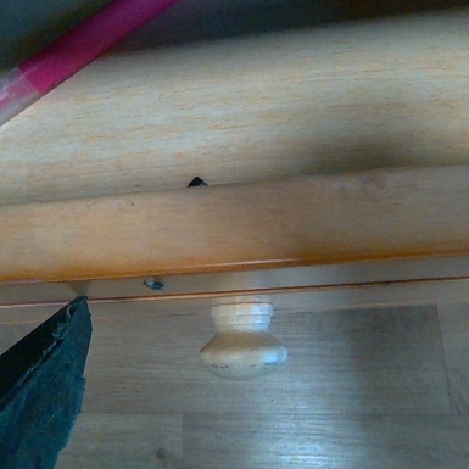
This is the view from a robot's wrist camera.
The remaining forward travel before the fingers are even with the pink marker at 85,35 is 14.1 centimetres.
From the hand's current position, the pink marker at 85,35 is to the left.
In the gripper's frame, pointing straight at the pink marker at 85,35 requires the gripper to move up.
